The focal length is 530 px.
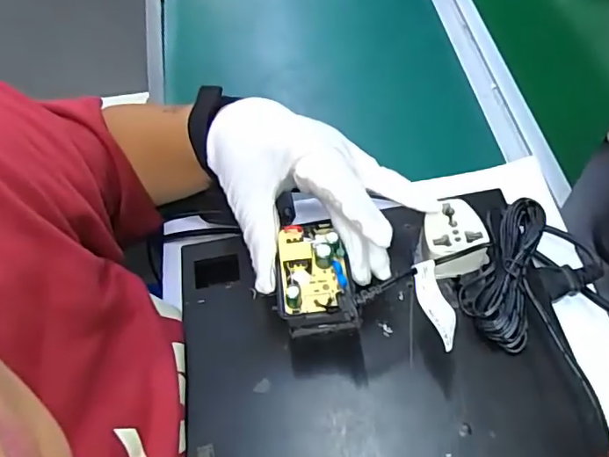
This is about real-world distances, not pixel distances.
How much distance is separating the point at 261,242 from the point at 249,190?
0.106 feet

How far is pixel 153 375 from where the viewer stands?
295mm

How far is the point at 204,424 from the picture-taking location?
0.997 ft

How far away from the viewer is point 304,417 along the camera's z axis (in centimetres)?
30.2

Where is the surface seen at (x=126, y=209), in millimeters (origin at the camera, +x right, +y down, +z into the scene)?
(-132, -14, 391)

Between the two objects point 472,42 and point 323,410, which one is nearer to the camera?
point 323,410

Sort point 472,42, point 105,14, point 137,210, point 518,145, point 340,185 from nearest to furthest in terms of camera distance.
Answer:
point 340,185
point 137,210
point 518,145
point 472,42
point 105,14

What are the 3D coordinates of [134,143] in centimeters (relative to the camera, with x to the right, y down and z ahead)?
(-12.6, -6.3, 39.2)

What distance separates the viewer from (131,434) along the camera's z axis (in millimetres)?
274

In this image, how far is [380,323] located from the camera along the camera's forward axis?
0.325 m

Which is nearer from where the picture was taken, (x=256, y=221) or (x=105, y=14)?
(x=256, y=221)

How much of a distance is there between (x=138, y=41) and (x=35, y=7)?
191mm

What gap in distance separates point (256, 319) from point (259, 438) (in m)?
0.073

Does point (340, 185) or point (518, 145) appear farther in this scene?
point (518, 145)

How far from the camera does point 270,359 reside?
322mm

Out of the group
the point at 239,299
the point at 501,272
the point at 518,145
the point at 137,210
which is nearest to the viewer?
the point at 501,272

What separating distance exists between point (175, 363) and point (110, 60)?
88.0 centimetres

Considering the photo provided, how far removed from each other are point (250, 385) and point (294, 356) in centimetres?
3.2

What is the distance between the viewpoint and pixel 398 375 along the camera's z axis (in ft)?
1.012

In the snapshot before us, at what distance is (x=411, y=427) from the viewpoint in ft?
0.957

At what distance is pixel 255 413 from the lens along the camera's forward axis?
0.306m

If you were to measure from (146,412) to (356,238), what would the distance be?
14.7 centimetres

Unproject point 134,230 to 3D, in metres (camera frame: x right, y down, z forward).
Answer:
(-0.133, 0.002, 0.414)
